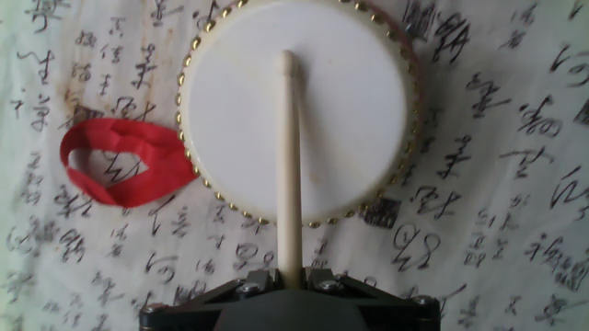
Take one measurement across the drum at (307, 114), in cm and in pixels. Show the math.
True size ≈ 16.2 cm
Edge pixels: (176, 114), (419, 114)
Size in the image = 419 − 176 = 243 px
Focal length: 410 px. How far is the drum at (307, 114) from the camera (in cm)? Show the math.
Depth = focal length × true size / size in the image = 410 × 16.2 / 243 = 27.3 cm
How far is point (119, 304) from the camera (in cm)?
45.9
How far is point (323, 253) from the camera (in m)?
0.41
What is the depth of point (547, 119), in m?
0.36
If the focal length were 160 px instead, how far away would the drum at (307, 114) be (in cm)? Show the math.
Depth = focal length × true size / size in the image = 160 × 16.2 / 243 = 10.7 cm
